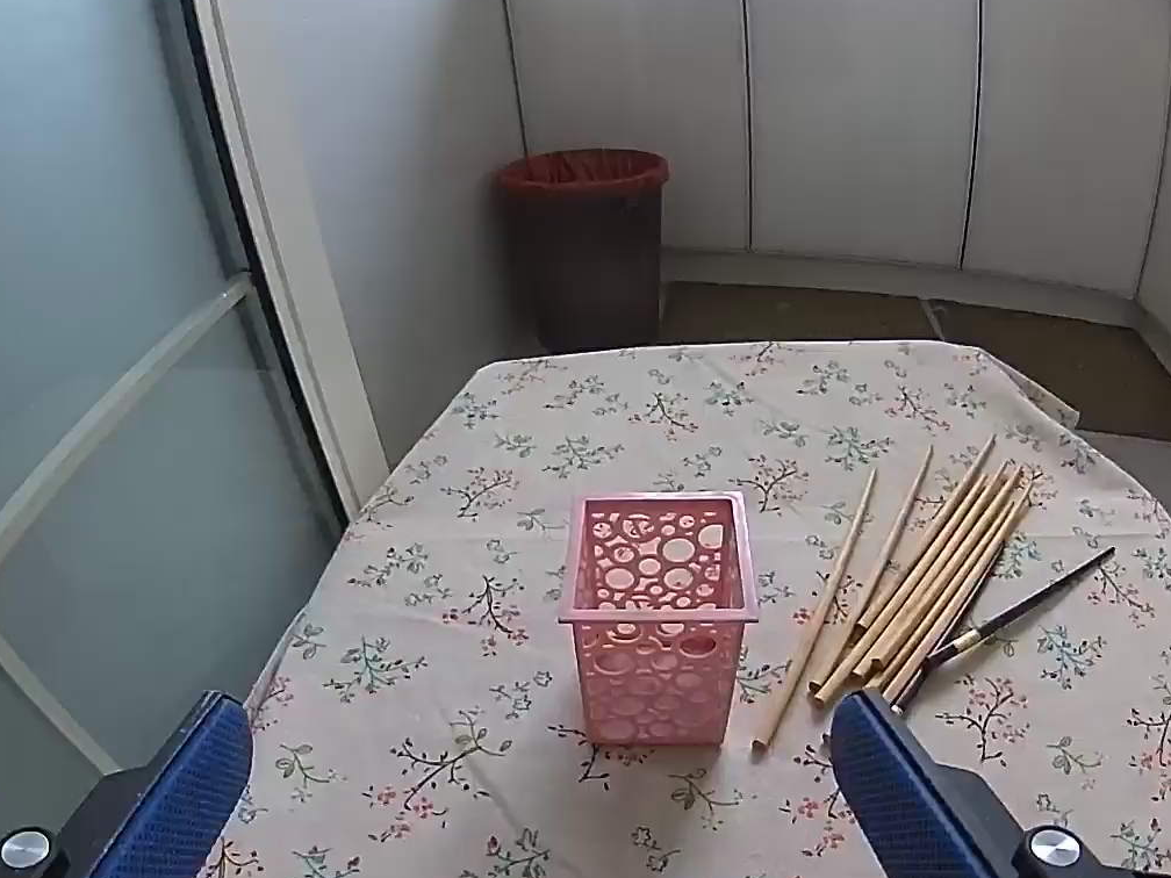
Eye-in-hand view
Query: Before I do anything, I need to know how wide the pink basket at (658,662) is. [mm] Roughly is fine. Number only.
Result: 74
Query: how long is the pink basket at (658,662) actually, not in the image
[mm] Roughly is fine. Number only.
Result: 120
Query: Give the depth of the pink basket at (658,662) relative to the camera. [mm] Roughly is fine. Number only.
Result: 294
